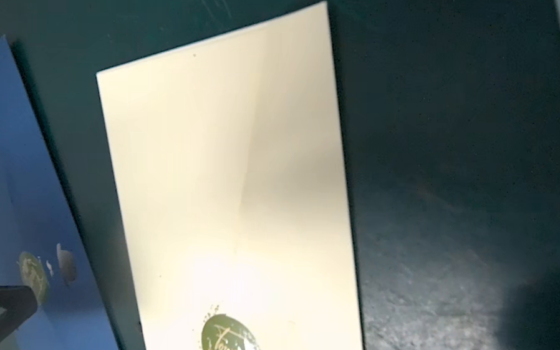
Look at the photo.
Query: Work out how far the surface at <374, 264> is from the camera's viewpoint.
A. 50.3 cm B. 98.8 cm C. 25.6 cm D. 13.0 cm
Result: D
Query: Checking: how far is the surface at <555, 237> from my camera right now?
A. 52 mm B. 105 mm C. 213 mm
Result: B
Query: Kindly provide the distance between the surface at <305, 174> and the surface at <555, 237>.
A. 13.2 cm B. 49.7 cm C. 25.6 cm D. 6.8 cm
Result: D
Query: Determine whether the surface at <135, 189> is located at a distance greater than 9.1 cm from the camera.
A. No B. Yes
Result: B
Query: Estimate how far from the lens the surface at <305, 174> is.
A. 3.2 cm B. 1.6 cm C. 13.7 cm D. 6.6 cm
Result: C
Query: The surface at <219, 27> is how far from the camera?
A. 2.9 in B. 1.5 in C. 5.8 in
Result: C
